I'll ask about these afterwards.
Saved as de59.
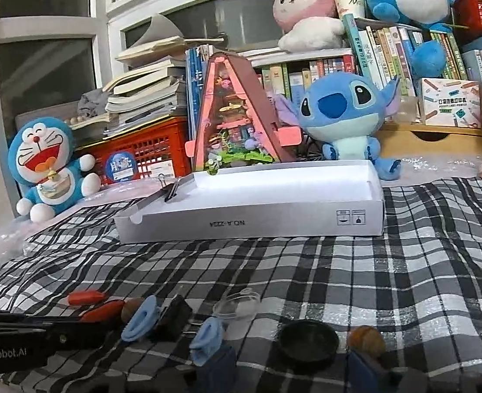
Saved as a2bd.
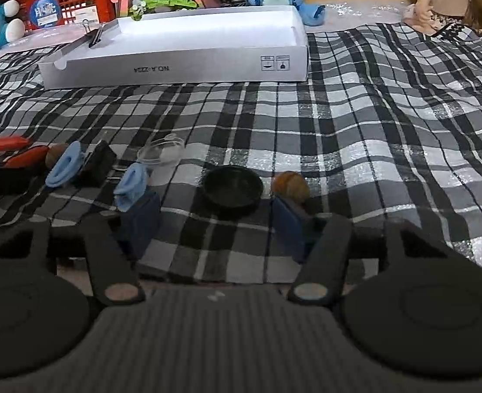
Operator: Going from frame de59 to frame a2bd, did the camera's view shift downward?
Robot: yes
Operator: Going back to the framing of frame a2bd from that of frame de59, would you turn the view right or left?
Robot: right
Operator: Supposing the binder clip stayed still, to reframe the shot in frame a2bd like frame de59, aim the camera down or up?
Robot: up
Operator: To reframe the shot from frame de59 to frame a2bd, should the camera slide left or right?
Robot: right
